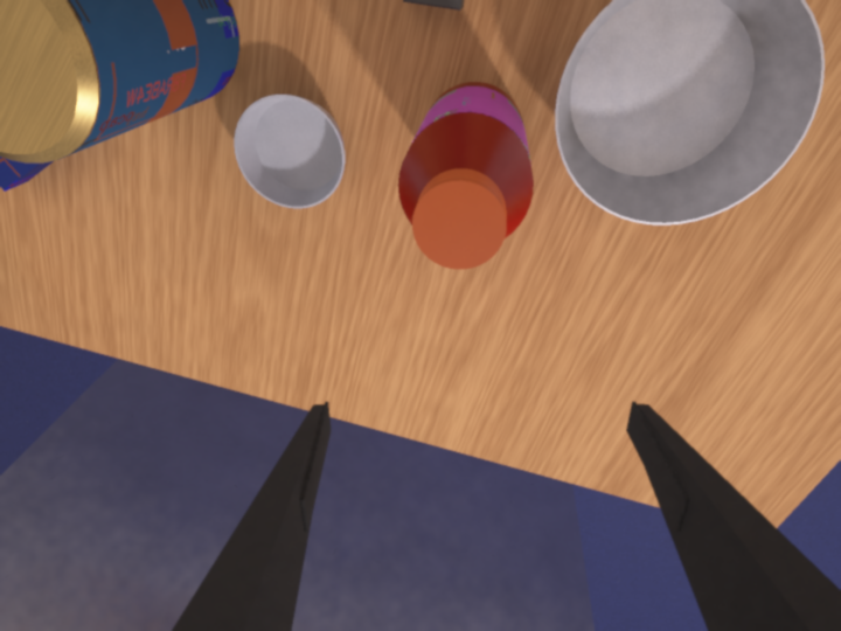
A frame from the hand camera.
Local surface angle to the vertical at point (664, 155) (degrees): 90
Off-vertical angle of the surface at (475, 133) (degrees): 27
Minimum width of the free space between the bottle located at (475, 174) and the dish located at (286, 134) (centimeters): 3.7
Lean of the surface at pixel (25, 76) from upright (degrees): 90
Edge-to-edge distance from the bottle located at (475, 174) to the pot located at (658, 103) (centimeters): 1.2
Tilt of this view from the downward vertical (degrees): 31
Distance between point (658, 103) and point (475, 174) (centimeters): 14.0
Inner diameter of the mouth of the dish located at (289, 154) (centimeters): 5.4
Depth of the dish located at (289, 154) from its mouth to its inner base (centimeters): 1.5
